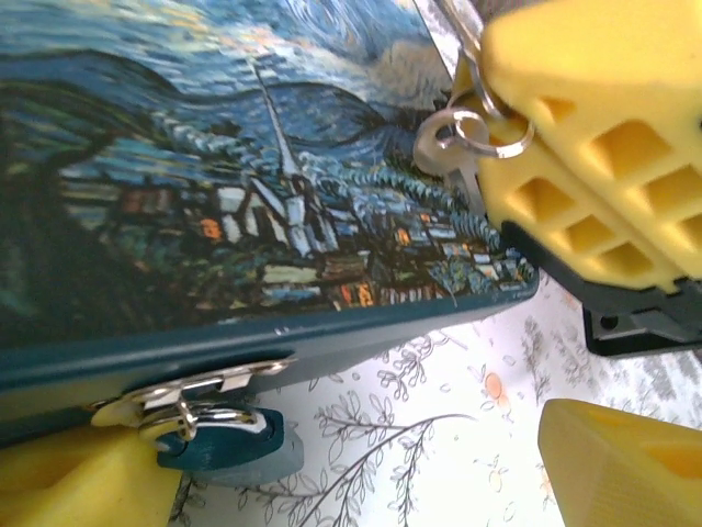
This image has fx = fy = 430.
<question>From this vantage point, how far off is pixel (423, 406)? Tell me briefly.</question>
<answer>The distance from the camera to pixel (423, 406) is 6.5 in.</answer>
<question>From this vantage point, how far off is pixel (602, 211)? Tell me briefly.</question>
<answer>The distance from the camera to pixel (602, 211) is 3.3 in.</answer>
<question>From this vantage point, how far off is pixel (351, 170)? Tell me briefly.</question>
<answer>The distance from the camera to pixel (351, 170) is 3.0 in.</answer>
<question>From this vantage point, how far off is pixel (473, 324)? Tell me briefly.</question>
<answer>The distance from the camera to pixel (473, 324) is 8.4 in.</answer>
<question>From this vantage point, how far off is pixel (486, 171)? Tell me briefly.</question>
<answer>The distance from the camera to pixel (486, 171) is 3.4 in.</answer>
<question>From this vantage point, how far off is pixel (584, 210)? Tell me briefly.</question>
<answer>The distance from the camera to pixel (584, 210) is 3.4 in.</answer>
